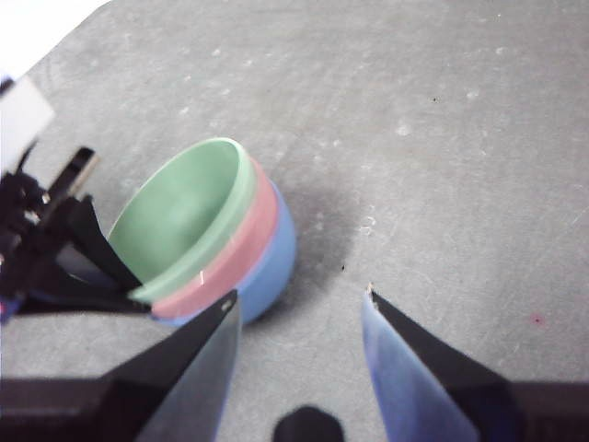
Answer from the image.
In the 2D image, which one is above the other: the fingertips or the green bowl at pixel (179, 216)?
the green bowl at pixel (179, 216)
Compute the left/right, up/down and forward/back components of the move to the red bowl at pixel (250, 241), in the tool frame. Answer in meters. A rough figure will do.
left: 0.04 m, down: 0.05 m, forward: 0.15 m
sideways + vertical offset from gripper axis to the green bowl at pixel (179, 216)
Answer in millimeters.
left: 112 mm, down: 63 mm
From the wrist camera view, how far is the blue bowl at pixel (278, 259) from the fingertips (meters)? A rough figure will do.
roughly 0.18 m
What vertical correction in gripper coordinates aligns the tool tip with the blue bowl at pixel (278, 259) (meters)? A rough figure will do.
down: 0.07 m
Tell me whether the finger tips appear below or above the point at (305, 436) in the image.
above
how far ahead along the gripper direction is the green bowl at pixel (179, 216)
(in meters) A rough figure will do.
roughly 0.24 m
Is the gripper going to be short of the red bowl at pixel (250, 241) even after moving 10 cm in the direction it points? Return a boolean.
true
